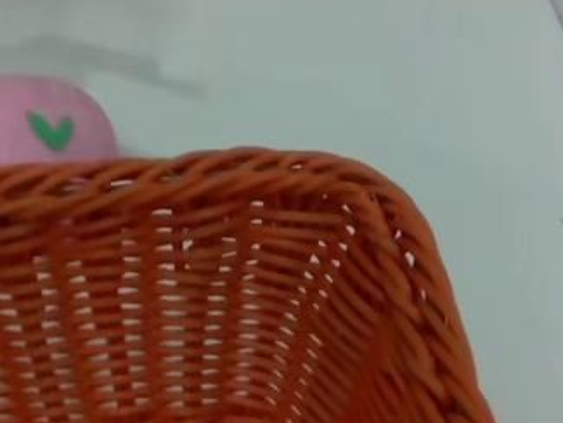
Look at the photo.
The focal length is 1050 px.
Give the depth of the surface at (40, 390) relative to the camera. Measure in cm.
It's about 35.8 centimeters away.
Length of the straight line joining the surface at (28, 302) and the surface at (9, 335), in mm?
It's about 15 millimeters.
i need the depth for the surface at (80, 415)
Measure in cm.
About 36.8 centimeters from the camera.
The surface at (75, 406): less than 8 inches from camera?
no
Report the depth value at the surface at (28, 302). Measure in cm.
I'd estimate 33.4 centimeters.
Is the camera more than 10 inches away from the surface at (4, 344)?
yes
